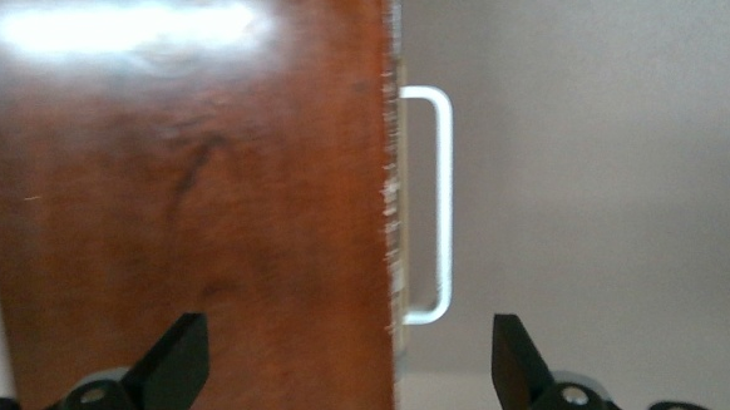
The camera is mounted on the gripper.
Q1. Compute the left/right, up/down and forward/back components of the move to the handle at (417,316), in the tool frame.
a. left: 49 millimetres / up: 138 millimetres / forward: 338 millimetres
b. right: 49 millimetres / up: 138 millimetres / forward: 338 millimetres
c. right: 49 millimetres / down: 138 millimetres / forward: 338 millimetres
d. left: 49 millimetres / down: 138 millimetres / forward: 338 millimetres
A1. c

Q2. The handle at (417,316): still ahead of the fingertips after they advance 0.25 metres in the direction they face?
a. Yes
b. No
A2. a

